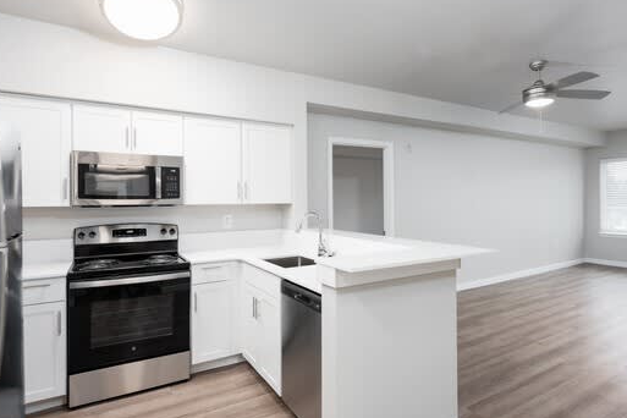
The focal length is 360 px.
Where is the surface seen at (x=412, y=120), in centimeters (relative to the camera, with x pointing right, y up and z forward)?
(125, 112, 443)

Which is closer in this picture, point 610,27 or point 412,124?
point 610,27

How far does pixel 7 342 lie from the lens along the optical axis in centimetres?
144

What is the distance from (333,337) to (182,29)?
2.44 m

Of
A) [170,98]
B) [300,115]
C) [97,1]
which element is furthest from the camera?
[300,115]

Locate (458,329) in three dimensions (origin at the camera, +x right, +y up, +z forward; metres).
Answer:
(1.52, -1.25, 3.75)

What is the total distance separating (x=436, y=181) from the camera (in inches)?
197

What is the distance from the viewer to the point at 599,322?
3.91 meters

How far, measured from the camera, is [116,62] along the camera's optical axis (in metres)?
2.80

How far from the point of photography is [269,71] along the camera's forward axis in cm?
344

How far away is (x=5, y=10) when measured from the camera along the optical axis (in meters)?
2.42

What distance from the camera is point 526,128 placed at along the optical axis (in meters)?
5.47

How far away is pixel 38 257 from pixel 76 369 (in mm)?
928

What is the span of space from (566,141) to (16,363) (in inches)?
298

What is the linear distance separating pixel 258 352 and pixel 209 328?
1.58 feet

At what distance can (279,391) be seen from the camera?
2.38 meters

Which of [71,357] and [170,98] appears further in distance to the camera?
[170,98]

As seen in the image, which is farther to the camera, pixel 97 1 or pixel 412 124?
pixel 412 124

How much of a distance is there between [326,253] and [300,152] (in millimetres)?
1240

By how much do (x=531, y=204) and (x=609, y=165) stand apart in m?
2.31

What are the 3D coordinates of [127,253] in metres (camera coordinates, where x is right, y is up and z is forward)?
(-1.50, -0.36, 2.96)

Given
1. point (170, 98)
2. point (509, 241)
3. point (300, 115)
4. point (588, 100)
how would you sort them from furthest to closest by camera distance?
point (509, 241)
point (588, 100)
point (300, 115)
point (170, 98)

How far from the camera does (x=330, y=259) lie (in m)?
1.75
